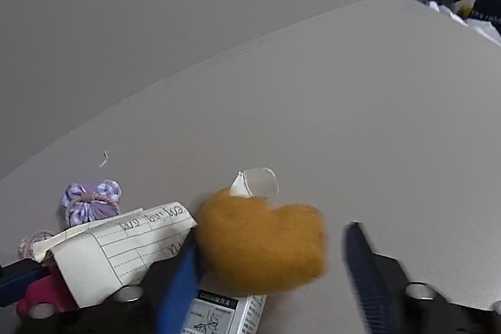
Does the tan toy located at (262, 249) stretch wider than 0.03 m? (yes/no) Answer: yes
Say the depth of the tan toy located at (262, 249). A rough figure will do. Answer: Its depth is about 0.10 m.
